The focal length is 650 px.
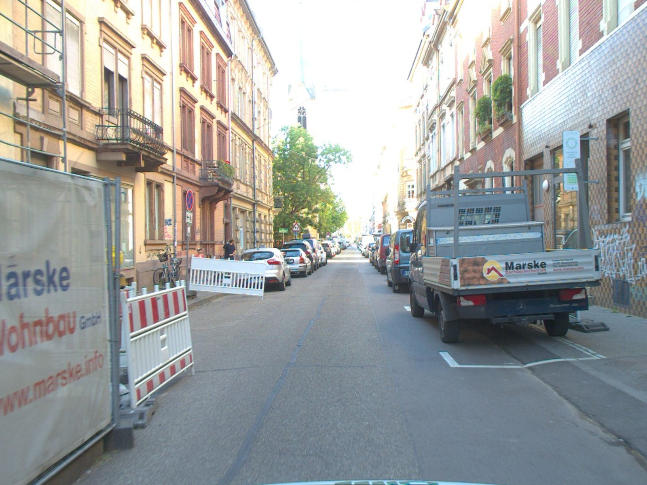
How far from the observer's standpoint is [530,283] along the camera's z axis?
29.0ft

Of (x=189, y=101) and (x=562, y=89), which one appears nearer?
(x=562, y=89)

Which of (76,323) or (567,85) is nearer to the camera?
(76,323)

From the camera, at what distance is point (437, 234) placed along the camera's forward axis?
10793 mm

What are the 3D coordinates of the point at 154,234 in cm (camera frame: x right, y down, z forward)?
(-576, -26, 2253)

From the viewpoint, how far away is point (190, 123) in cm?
2742

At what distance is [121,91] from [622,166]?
47.5 ft

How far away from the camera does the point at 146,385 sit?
20.1ft

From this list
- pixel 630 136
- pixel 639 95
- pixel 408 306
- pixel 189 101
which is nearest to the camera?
pixel 639 95

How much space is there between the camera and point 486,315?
1010cm

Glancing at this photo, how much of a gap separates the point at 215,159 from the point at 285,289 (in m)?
11.9

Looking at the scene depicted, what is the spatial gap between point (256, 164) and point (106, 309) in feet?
131

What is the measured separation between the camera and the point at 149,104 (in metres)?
22.2

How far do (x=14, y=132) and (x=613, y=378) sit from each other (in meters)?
11.8

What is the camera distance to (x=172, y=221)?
2462 cm

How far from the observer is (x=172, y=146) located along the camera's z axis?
24415 millimetres

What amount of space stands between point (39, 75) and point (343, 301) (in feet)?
27.6

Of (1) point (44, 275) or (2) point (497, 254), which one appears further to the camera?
(2) point (497, 254)

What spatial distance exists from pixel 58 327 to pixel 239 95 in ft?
121

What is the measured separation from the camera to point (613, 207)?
13.0 metres

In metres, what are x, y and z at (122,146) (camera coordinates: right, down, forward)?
(-5.28, -2.42, 17.41)

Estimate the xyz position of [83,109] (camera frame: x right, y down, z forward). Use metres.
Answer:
(-6.01, -3.18, 16.65)

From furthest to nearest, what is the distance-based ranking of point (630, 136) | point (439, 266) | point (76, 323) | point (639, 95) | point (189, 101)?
point (189, 101), point (630, 136), point (639, 95), point (439, 266), point (76, 323)
